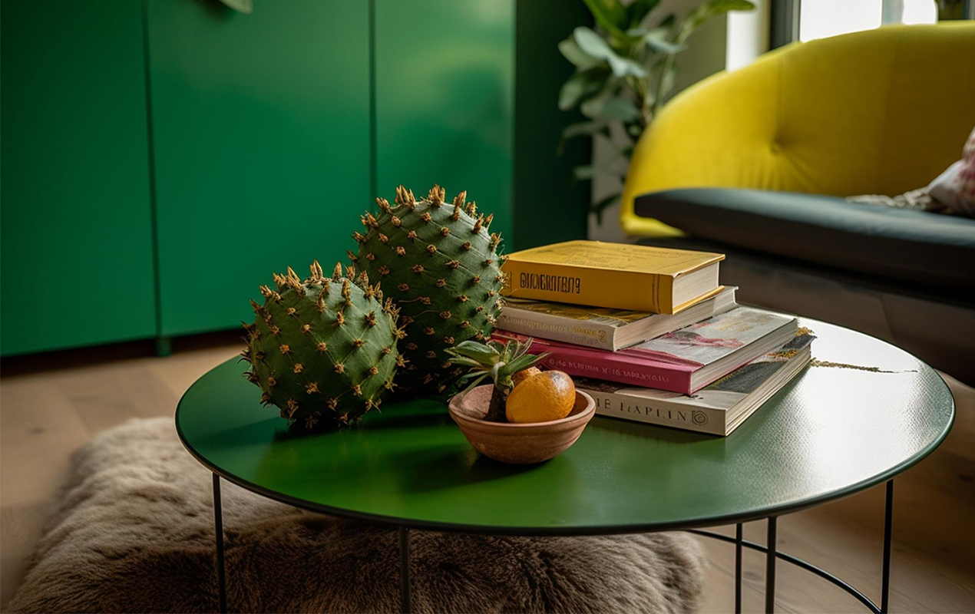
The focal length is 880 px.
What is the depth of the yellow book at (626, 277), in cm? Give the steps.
Endpoints: (503, 263), (720, 287)
True span ≈ 25.0 cm
Apparent span = √((720 − 503)² + (287 − 263)²) = 218 px
Depth = focal length × true span ÷ apparent span = 880 × 25.0 ÷ 218 = 100.9 cm
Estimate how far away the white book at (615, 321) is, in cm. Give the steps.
Endpoints: (497, 320), (732, 308)
True span ≈ 25.9 cm
Apparent span = √((732 − 497)² + (320 − 308)²) = 235 px
Depth = focal length × true span ÷ apparent span = 880 × 25.9 ÷ 235 = 97.0 cm
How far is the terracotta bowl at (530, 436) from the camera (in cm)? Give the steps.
Endpoints: (448, 407), (592, 417)
True span ≈ 12.2 cm
Apparent span = √((592 − 448)² + (417 − 407)²) = 144 px
Depth = focal length × true span ÷ apparent span = 880 × 12.2 ÷ 144 = 74.6 cm
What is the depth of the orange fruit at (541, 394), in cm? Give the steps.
Endpoints: (506, 399), (575, 399)
True span ≈ 5.9 cm
Apparent span = 575 − 506 = 69 px
Depth = focal length × true span ÷ apparent span = 880 × 5.9 ÷ 69 = 75.2 cm
